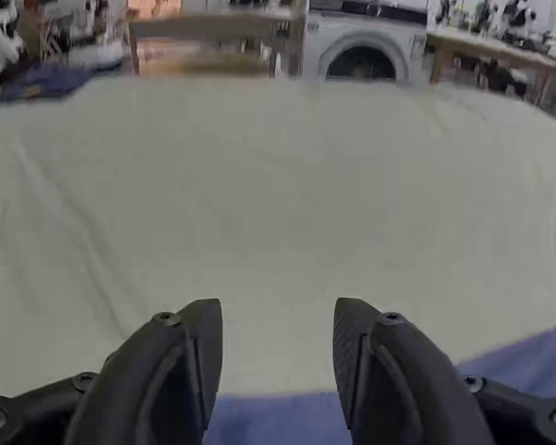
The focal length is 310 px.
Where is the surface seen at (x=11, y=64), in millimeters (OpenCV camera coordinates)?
(-2801, -1485, 2171)

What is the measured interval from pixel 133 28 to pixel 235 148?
1.254m

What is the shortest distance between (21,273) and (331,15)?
4.434 feet

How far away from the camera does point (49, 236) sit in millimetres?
323

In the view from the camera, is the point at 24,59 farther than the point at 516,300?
Yes

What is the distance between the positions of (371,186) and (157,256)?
1.032ft

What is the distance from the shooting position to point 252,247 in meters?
0.352

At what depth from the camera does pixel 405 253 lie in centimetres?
35.6

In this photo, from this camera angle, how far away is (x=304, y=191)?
0.441 meters

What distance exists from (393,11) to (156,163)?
125.3cm

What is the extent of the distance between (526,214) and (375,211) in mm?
277

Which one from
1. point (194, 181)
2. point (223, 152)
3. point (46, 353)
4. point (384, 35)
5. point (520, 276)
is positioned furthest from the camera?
point (384, 35)

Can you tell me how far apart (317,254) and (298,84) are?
26.48 inches

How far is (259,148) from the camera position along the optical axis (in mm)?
533

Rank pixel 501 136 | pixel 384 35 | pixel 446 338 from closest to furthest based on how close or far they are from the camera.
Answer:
pixel 446 338
pixel 501 136
pixel 384 35

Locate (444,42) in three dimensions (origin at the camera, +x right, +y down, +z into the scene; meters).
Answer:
(0.814, -0.824, 1.184)

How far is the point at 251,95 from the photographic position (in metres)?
0.755

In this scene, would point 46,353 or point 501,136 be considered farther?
point 501,136

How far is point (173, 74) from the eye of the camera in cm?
141.9

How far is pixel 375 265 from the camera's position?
34.1cm

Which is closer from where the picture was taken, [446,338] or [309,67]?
[446,338]

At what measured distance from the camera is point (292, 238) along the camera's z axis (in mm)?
369

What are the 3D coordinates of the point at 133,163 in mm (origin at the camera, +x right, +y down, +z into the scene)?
(-233, -88, 464)
